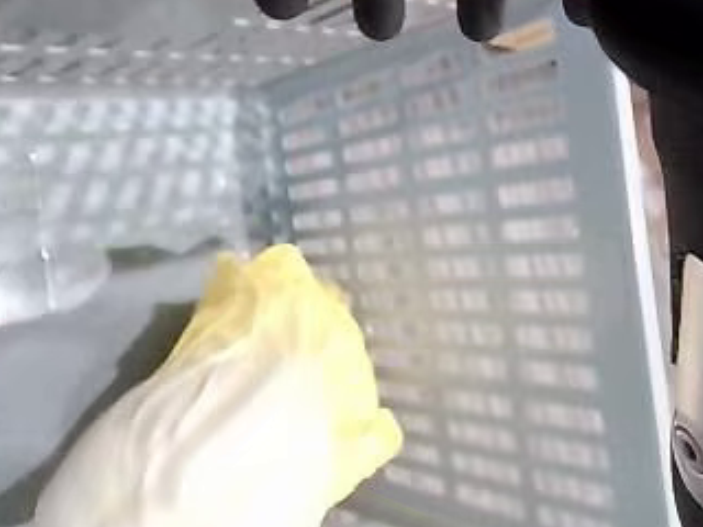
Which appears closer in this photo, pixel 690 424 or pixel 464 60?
pixel 690 424

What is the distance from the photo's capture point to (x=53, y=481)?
0.241m

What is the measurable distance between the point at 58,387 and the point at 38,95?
124 millimetres

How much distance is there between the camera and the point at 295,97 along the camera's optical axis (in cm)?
35.7

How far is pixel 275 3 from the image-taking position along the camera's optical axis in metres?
0.154

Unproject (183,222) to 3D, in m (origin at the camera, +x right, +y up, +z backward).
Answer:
(-0.081, 0.021, -0.341)

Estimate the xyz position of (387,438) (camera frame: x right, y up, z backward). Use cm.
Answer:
(1.9, -8.3, -32.7)

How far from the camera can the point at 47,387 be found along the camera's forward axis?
0.305m

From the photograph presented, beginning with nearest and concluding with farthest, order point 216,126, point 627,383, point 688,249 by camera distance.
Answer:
point 688,249, point 627,383, point 216,126

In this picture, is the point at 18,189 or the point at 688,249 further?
the point at 18,189

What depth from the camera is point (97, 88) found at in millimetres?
313

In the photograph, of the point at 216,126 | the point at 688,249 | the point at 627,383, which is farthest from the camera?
the point at 216,126

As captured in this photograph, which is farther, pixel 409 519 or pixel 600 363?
pixel 409 519

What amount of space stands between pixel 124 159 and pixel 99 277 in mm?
55

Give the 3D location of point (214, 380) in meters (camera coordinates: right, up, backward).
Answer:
(-0.048, -0.042, -0.254)

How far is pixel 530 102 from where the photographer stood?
259 millimetres

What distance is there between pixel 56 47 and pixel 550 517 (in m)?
0.286

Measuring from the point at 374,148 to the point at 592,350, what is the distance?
0.142 m

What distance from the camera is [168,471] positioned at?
0.233m

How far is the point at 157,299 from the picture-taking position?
0.334m

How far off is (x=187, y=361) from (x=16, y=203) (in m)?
0.105

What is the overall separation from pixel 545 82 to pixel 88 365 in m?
0.232

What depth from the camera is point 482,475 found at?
330mm
